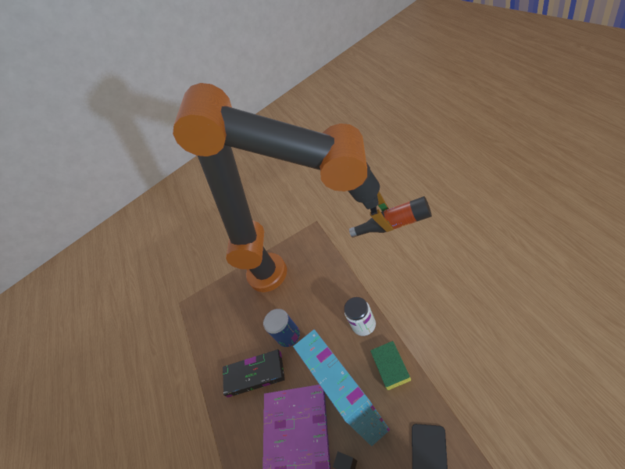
Is the box located at (341, 388) farther from the camera than the bottle located at (396, 217), or is it the other way around? The bottle.
Of the two, the jar located at (359, 316) and the point at (400, 327), which is closest to the camera? Should be the jar located at (359, 316).
Estimate the distance from the camera to the point at (296, 298). Report lengths in centimetres. Roughly is fine. Around 123 cm.
